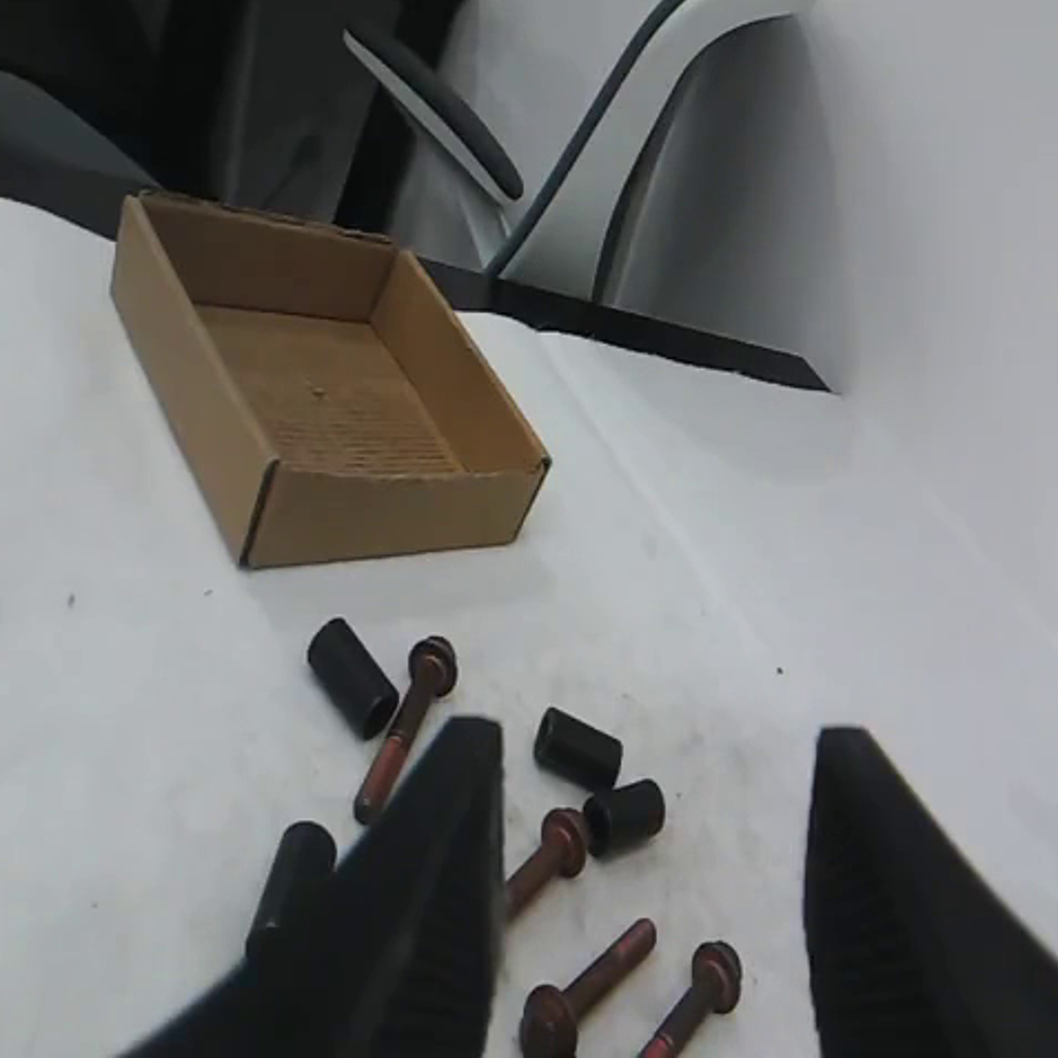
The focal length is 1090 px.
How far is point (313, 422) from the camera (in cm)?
43.2
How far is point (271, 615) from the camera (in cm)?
35.2
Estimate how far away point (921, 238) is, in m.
0.74
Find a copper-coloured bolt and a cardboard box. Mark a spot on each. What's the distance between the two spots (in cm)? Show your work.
Copper-coloured bolt: pixel (562, 857), depth ≈ 32.0 cm
Cardboard box: pixel (344, 424), depth ≈ 44.3 cm
Offset in the image plane ≈ 16.4 cm
Depth offset = 44.3 - 32.0 = 12.3 cm
Distance = √(offset in the image plane² + depth offset²) = √(16.4² + 12.3²) = 20.5 cm
